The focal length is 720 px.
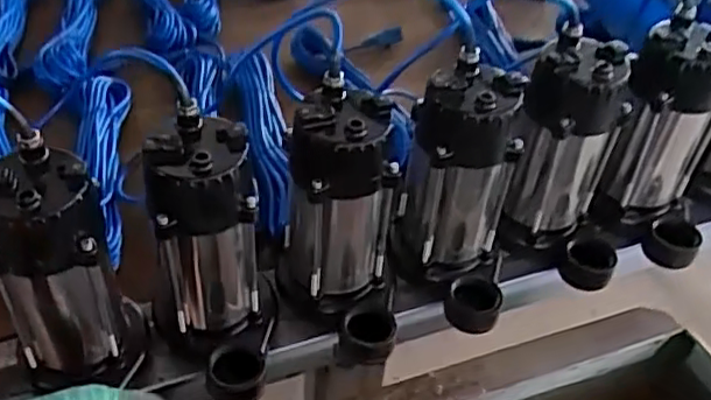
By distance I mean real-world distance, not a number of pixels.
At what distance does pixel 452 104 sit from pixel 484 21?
0.531 meters

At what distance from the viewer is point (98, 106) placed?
98.2 centimetres

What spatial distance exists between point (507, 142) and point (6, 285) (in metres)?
0.457

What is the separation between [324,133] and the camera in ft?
2.072

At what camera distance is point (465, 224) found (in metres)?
0.786

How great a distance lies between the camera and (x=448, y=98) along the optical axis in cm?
67.9

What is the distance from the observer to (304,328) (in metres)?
0.748

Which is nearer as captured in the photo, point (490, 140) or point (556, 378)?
point (490, 140)

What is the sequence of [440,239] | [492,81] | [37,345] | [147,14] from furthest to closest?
[147,14]
[440,239]
[492,81]
[37,345]

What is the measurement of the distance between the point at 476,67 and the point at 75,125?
0.554 metres

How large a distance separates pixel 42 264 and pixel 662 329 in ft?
2.051

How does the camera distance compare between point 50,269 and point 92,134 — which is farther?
point 92,134

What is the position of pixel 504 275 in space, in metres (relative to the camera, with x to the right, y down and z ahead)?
(0.170, 0.087, 0.849)

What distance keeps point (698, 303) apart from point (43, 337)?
1.892 metres

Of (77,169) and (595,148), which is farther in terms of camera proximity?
(595,148)

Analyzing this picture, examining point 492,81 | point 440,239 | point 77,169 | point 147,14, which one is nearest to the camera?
point 77,169

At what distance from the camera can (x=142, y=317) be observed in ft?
2.416

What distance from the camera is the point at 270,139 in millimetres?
942

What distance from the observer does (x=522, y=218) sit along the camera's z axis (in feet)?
2.899

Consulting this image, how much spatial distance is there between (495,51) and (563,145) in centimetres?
48.2

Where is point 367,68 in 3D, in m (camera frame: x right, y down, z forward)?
(0.019, -0.215, 1.190)

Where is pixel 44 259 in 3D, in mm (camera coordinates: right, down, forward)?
(-245, 47, 555)

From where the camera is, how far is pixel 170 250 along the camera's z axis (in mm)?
616
